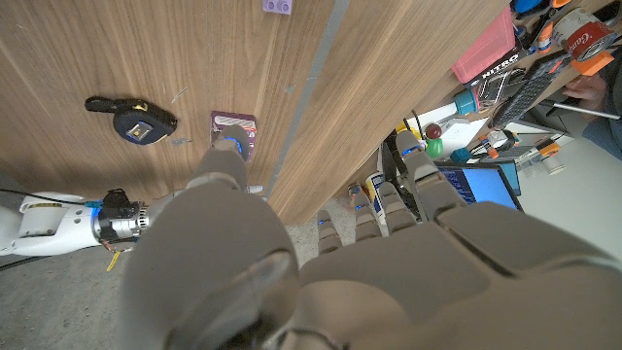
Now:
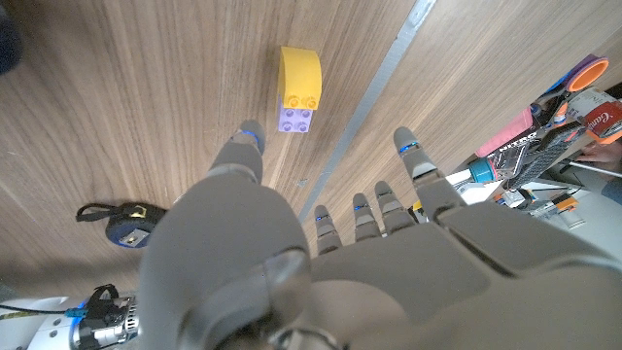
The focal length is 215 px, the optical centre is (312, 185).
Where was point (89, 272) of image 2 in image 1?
[102, 181]
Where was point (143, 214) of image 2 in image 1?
[145, 108]
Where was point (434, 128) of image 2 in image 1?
[413, 30]
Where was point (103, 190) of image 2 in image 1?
[106, 80]
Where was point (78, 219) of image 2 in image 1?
[86, 108]
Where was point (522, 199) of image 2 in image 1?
[505, 139]
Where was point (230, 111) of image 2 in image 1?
out of view
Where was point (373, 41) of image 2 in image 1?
out of view
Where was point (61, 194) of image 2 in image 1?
[68, 82]
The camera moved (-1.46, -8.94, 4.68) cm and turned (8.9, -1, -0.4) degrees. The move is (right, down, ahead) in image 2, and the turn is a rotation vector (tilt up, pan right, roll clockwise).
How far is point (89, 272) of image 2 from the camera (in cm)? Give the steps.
In image 1: (102, 181)
Lens distortion: small, but non-square pixels can throw off triangulation
Depth by eye: about 40.2 cm
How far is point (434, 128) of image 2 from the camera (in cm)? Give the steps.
In image 1: (413, 30)
Lens distortion: small, but non-square pixels can throw off triangulation
Depth by eye: about 31.6 cm
